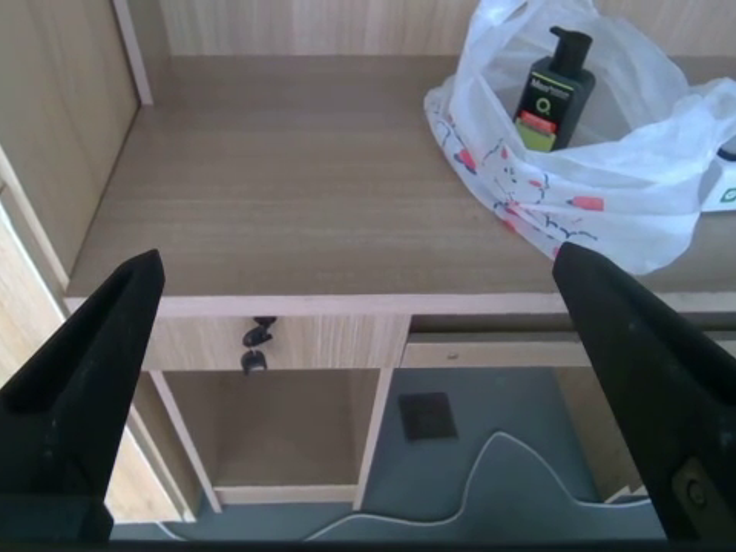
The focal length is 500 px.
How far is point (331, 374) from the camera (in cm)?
105.5
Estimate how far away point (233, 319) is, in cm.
49.2
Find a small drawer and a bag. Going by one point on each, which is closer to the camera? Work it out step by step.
Small drawer: at (318, 342), depth ~ 52.9 cm
Bag: at (601, 193), depth ~ 41.5 cm
Comparison: 41.5 < 52.9
Closer to the camera: bag
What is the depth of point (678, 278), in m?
0.472
